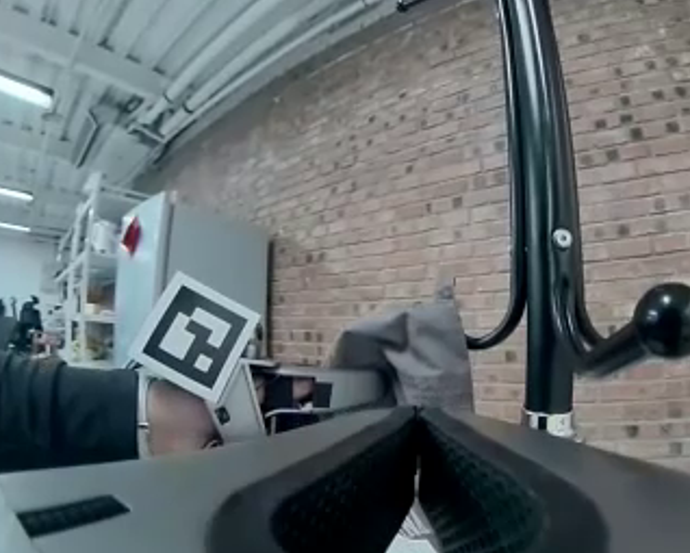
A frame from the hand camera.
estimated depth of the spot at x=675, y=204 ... 0.61 metres
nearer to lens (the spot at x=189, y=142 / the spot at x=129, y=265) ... the spot at x=129, y=265
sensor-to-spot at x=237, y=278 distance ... 1.50 metres
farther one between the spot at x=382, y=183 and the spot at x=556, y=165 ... the spot at x=382, y=183
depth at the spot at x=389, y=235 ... 1.24 metres
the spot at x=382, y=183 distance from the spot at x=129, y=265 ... 1.16 metres
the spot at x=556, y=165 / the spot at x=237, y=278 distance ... 1.46 metres
